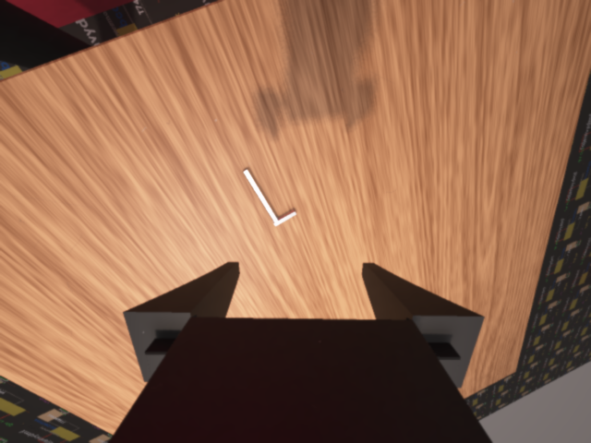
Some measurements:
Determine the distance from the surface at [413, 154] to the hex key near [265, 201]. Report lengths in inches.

around 8.1 inches

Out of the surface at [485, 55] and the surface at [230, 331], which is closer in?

the surface at [230, 331]

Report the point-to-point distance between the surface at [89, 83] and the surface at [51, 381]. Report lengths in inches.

around 15.3 inches

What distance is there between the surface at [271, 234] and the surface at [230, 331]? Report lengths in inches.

around 9.4 inches

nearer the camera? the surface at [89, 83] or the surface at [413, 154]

the surface at [89, 83]

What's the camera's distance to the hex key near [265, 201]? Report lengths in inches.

around 10.4 inches

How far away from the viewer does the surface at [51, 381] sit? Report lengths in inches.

around 11.9 inches

